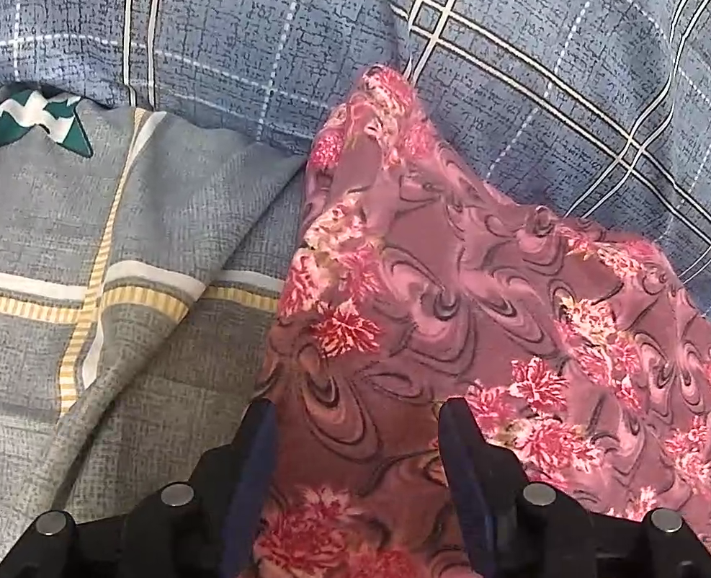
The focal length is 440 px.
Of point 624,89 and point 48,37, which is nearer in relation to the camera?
point 48,37

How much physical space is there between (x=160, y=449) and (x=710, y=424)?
11.98 inches

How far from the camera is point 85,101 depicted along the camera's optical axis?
19.6cm

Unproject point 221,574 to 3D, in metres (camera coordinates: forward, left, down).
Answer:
(0.064, 0.024, 0.050)

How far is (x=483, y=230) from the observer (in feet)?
0.641

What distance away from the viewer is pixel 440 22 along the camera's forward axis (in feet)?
0.657

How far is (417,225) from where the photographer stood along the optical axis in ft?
0.573

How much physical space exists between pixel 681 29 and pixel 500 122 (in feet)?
0.492

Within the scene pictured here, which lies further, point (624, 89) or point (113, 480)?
point (624, 89)

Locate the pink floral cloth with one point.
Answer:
(494, 343)

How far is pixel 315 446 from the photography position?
12.2cm

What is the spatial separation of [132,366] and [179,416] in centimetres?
2.3

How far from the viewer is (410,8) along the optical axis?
19.5 centimetres

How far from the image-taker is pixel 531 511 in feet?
0.236

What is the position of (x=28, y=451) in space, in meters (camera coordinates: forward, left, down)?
(0.105, 0.103, 0.050)

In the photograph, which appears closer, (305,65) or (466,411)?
(466,411)

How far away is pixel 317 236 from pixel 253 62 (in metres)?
0.123

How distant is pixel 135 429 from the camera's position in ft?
0.405
